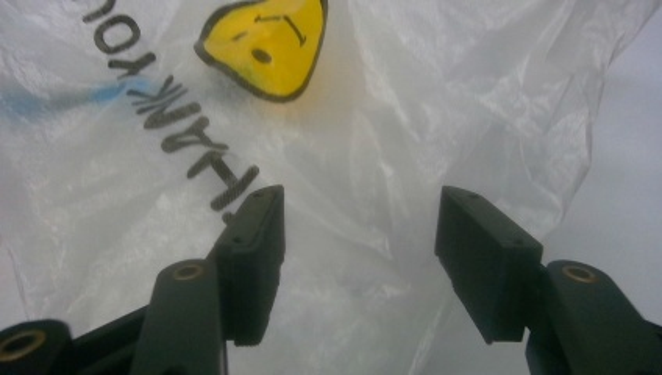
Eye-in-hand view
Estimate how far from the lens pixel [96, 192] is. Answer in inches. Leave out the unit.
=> 6.9
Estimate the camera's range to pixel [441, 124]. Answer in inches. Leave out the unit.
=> 6.7
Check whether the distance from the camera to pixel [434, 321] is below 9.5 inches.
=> yep
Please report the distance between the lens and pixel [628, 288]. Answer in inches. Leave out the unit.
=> 5.6
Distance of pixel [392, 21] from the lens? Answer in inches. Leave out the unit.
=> 8.0
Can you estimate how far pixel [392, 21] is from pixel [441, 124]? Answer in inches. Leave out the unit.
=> 3.1
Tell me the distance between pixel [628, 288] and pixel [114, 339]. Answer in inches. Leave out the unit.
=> 7.3
